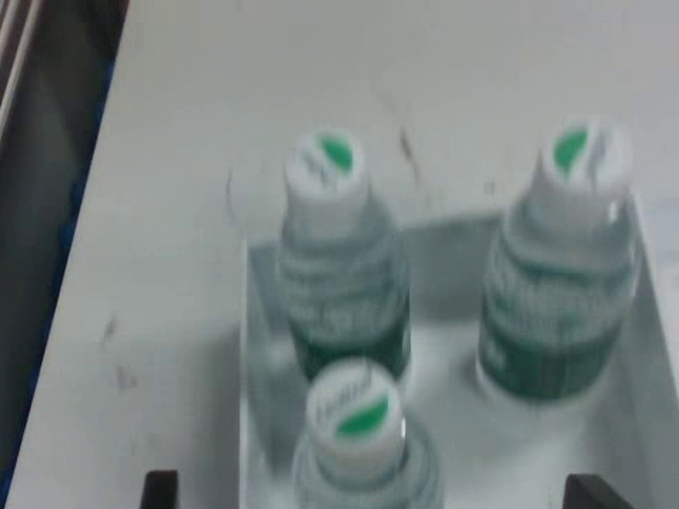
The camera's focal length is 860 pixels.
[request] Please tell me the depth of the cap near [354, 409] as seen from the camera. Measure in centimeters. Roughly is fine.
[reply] 28 centimeters or so.
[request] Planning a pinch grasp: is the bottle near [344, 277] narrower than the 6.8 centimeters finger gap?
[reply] Yes
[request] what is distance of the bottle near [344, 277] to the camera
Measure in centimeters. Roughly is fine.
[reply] It's 36 centimeters away.
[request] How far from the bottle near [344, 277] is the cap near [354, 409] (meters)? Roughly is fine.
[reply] They're about 0.09 meters apart.
